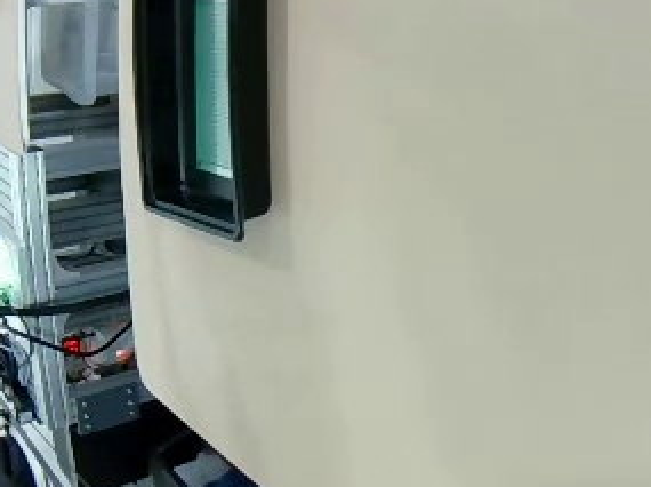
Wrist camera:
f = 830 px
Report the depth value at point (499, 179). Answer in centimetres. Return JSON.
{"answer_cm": 34.7}
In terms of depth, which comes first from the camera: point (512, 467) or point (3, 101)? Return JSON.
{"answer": "point (512, 467)"}
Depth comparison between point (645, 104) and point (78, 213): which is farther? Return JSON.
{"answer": "point (78, 213)"}
